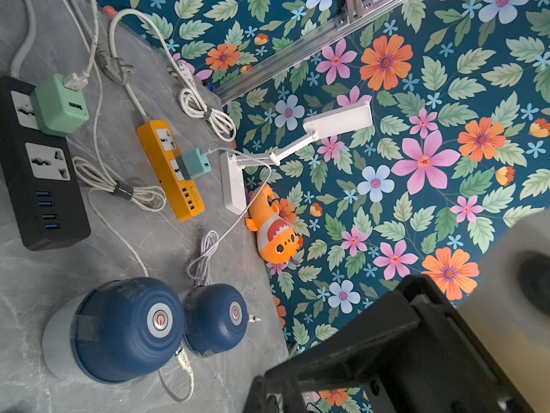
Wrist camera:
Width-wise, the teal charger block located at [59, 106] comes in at 5.1 cm.
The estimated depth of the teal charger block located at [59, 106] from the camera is 25.9 cm.
